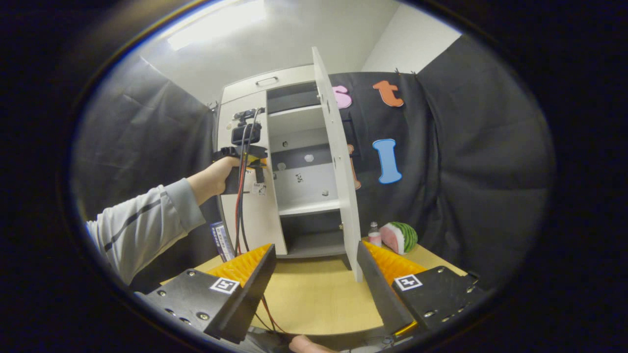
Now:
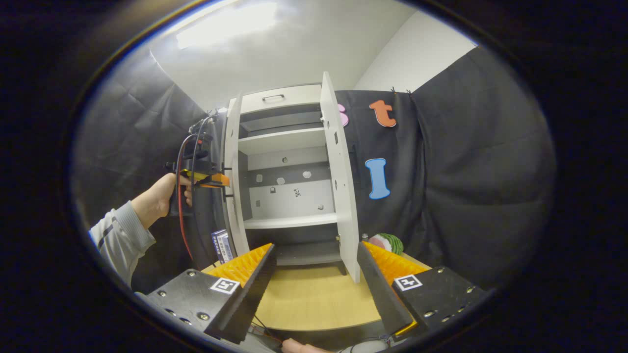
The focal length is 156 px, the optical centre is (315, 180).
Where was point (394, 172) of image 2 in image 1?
[405, 154]
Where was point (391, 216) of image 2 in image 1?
[404, 202]
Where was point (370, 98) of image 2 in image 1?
[373, 79]
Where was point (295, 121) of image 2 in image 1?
[293, 103]
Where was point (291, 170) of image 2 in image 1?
[292, 154]
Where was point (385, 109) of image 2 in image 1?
[390, 89]
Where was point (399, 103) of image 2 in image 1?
[404, 83]
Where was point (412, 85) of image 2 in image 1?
[417, 66]
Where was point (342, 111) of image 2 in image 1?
[344, 92]
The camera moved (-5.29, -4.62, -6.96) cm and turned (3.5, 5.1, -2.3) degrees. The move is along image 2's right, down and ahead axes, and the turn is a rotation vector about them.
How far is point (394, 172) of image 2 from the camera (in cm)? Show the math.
In image 1: (405, 154)
Lens distortion: too large to triangulate
Estimated depth ≈ 98.7 cm
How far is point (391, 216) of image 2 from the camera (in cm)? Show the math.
In image 1: (404, 202)
Lens distortion: too large to triangulate
Estimated depth ≈ 97.0 cm
